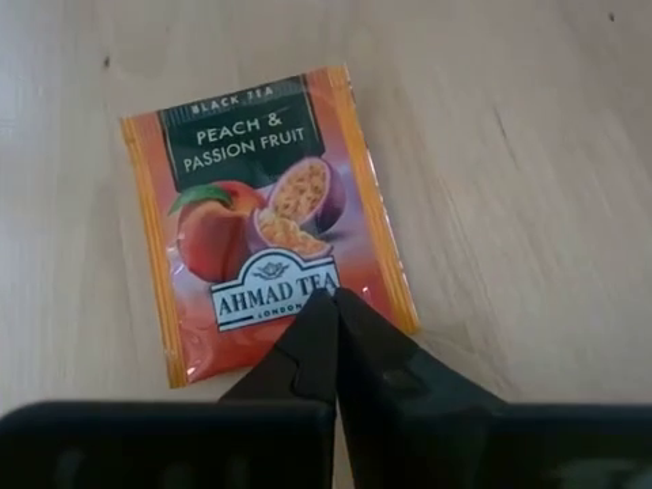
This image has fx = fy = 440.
depth from camera for the surface at (208, 370)
In cm, please. Answer: 10.5 centimeters.
depth from camera for the surface at (633, 461)
In cm, please. Answer: 3.9 centimeters.
depth from camera for the surface at (155, 197)
In cm, please. Answer: 11.4 centimeters.
depth from camera for the surface at (588, 325)
In cm, please. Answer: 10.0 centimeters.
depth from camera for the surface at (371, 41)
In cm, please. Answer: 12.2 centimeters.
